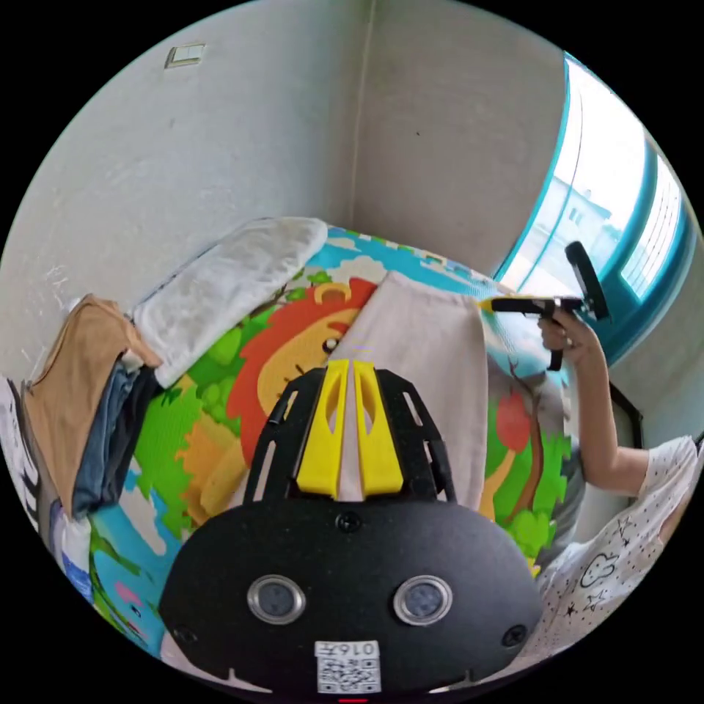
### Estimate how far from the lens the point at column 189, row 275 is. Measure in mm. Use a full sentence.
Looking through the camera, the point at column 189, row 275 is about 362 mm away.

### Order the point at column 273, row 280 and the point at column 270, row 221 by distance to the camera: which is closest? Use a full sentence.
Of the point at column 273, row 280 and the point at column 270, row 221, nearest the camera position is the point at column 273, row 280.

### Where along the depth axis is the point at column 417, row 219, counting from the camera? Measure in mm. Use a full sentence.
The range from the camera to the point at column 417, row 219 is 1028 mm.

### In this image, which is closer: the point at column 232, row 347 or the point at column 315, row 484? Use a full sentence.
In the depth comparison of the point at column 232, row 347 and the point at column 315, row 484, the closer one is the point at column 315, row 484.

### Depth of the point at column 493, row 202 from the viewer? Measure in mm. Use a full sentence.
Looking through the camera, the point at column 493, row 202 is about 770 mm away.

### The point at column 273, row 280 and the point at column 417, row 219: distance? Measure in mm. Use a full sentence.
The direct distance between the point at column 273, row 280 and the point at column 417, row 219 works out to 1102 mm.

